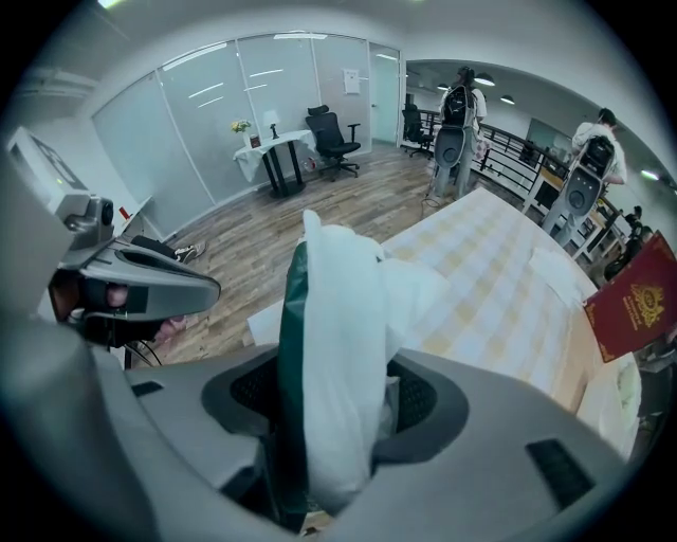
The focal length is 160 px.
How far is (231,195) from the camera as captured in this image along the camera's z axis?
2.154 m

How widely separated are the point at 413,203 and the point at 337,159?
1.329 metres

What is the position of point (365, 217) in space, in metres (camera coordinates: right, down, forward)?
(0.267, -0.518, 1.546)

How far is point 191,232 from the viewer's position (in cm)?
185.7

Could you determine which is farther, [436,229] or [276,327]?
[436,229]

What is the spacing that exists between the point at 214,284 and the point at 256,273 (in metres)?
1.258

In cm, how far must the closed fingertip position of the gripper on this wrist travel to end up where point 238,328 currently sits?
115.0

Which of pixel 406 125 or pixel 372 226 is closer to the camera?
pixel 372 226

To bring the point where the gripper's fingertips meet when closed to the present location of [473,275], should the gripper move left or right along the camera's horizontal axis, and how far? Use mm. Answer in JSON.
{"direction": "right", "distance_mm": 237}

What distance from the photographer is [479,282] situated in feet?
0.717

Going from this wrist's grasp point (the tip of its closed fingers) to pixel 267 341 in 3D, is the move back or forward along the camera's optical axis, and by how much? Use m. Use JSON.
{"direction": "forward", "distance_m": 0.083}

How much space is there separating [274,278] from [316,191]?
1402mm

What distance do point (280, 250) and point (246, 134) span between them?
4.893 ft

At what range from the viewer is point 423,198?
169.1cm

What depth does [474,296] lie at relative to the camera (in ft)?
0.672

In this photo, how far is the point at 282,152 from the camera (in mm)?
2120

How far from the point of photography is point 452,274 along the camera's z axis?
0.233 m

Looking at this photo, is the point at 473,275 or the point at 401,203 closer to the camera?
the point at 473,275

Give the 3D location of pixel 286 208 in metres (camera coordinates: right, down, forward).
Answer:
(-0.636, -0.743, 1.820)

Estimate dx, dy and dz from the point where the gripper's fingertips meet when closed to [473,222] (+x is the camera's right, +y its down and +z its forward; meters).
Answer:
(0.331, -0.165, 0.205)

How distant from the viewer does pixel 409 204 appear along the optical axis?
5.335 feet

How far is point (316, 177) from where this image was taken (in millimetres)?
2308

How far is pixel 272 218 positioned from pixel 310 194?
61.7 centimetres

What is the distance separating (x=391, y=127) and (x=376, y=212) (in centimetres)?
307.9

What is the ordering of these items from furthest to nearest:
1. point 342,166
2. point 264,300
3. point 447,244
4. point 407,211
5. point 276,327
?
point 342,166, point 407,211, point 264,300, point 447,244, point 276,327

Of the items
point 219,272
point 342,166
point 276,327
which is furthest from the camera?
point 342,166

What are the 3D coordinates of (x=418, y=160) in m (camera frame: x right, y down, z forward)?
(1.528, -2.094, 2.547)
